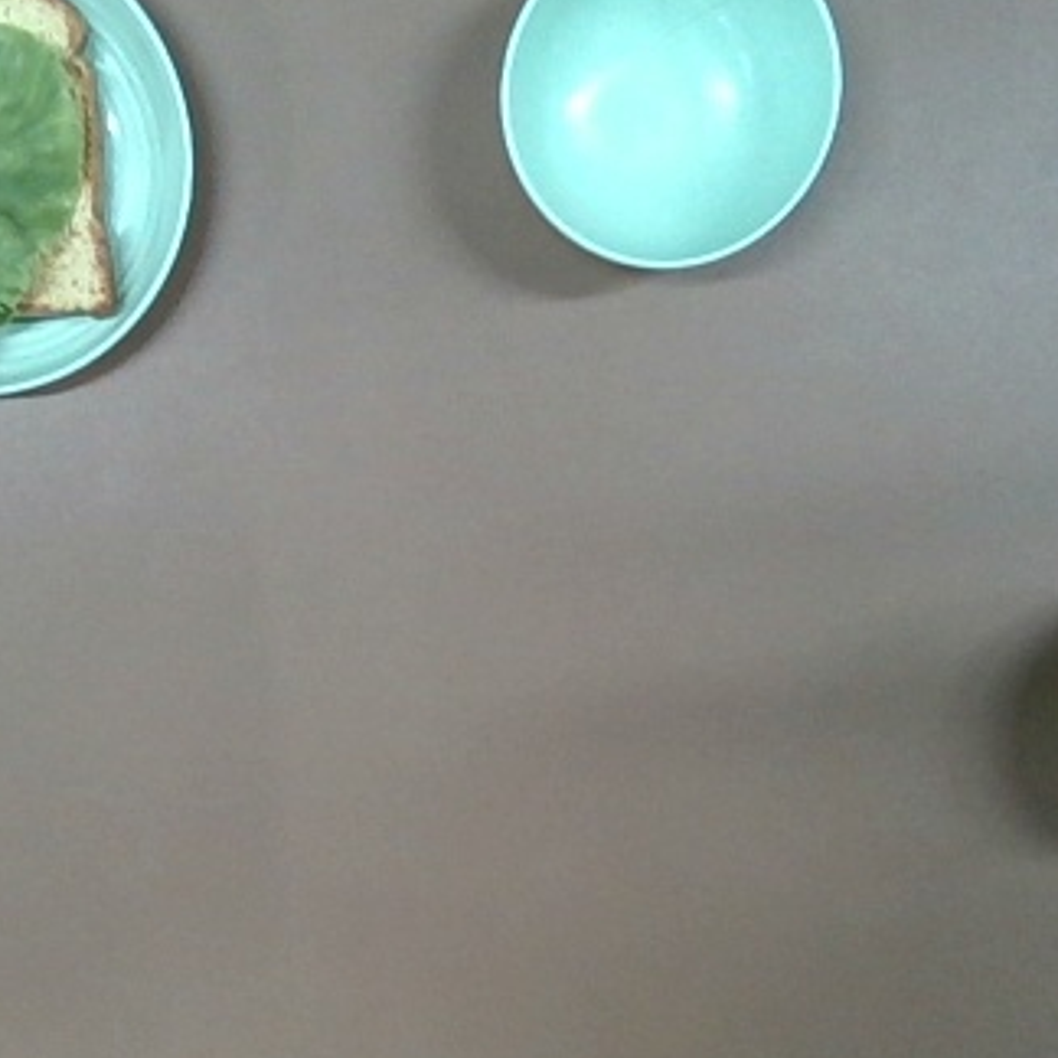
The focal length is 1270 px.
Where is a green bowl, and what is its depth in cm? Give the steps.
Location: (674, 66)
Endpoints: (501, 89), (840, 89)
Apparent size = 840 − 501 = 339 px
Real size ≈ 13.6 cm
Distance = focal length × real size / apparent size = 1270 × 13.6 / 339 = 50.9 cm
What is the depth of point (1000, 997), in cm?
63.7
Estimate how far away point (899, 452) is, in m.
0.583
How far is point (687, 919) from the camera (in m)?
0.632
